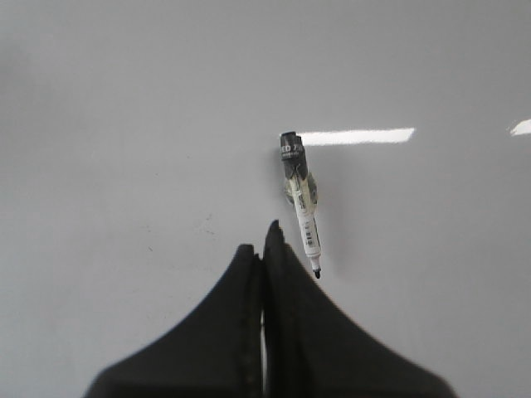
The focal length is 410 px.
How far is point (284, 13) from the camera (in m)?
0.371
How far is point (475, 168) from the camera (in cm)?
38.5
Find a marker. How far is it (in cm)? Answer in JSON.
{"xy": [299, 178], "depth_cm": 35.0}
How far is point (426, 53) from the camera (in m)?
0.375
